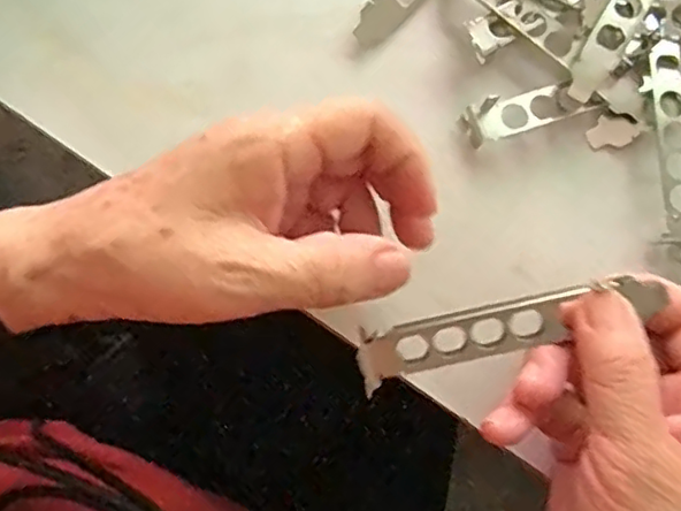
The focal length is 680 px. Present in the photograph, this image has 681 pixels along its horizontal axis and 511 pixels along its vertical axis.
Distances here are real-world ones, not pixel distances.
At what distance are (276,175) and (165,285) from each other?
0.053m

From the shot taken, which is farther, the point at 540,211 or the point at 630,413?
the point at 540,211

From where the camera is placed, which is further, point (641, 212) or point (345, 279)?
point (641, 212)

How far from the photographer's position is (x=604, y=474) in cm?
23.0

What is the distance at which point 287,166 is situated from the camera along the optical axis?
23.7 cm

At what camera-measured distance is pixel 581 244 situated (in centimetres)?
31.8

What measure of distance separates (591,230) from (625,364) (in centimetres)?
9.8

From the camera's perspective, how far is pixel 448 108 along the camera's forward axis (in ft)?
1.101

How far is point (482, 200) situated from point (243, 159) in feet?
0.458

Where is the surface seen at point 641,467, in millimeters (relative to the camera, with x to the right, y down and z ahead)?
(100, 70, 224)

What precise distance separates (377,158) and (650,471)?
0.472 feet

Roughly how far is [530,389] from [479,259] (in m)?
0.081

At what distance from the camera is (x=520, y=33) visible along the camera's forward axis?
0.331m

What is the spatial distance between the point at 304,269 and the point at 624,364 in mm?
118

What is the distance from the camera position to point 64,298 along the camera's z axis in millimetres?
237

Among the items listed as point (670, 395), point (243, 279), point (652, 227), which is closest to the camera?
point (243, 279)

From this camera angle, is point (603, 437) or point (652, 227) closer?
point (603, 437)

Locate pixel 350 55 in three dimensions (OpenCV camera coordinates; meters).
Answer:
(0.005, -0.101, 0.337)

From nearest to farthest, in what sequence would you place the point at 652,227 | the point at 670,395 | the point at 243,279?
the point at 243,279 < the point at 670,395 < the point at 652,227

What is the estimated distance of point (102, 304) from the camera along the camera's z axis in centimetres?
23.6

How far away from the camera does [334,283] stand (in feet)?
0.748

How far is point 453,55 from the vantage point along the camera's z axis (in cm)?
34.2

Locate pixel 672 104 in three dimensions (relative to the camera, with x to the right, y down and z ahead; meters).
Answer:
(0.162, -0.074, 0.323)
